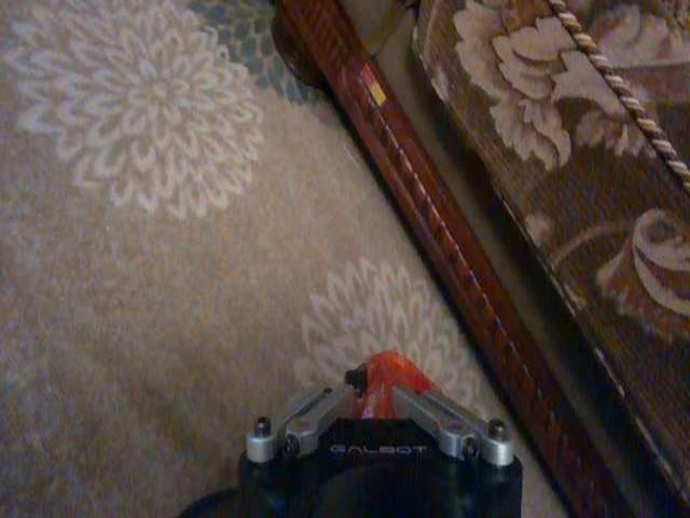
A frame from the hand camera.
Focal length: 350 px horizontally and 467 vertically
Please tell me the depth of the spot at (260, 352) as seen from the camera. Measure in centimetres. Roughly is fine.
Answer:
The spot at (260, 352) sits 49 centimetres from the camera.
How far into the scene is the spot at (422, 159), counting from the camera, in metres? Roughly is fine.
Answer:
The spot at (422, 159) has a depth from the camera of 0.61 metres.
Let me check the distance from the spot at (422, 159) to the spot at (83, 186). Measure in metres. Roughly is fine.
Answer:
Straight-line distance, the spot at (422, 159) to the spot at (83, 186): 0.49 metres.
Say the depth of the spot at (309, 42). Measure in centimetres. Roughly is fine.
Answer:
The z-distance from the camera to the spot at (309, 42) is 64 centimetres.
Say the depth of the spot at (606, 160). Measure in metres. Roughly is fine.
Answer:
The camera sees the spot at (606, 160) at a depth of 0.40 metres.
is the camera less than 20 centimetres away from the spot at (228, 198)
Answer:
no
